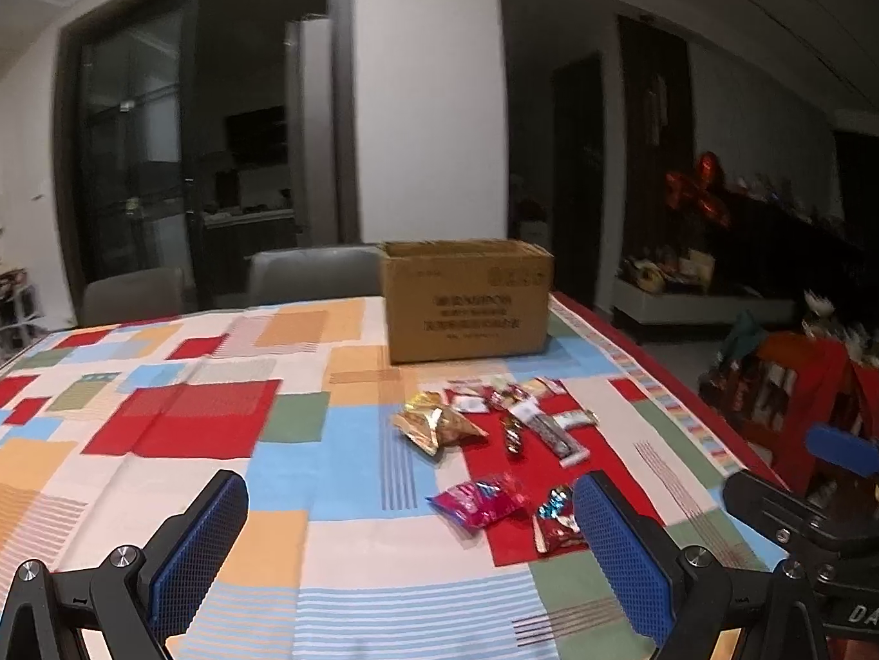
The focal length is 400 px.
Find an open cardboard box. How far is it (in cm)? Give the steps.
Position in the image: (467, 300)
Opposite edges: (384, 303), (548, 298)
Size in pixels = sqrt((548 - 384)^2 + (303 - 298)^2) = 164 px
Actual size: about 22.9 cm
Depth = focal length * actual size / size in pixels = 400 * 22.9 / 164 = 55.9 cm
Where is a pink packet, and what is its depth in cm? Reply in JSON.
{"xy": [480, 499], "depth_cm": 29.2}
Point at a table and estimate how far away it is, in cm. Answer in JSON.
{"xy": [158, 438], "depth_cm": 40.1}
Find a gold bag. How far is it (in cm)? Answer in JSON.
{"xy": [438, 428], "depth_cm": 37.2}
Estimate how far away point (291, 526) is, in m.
0.298
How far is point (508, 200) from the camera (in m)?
1.506
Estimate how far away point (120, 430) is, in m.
0.412
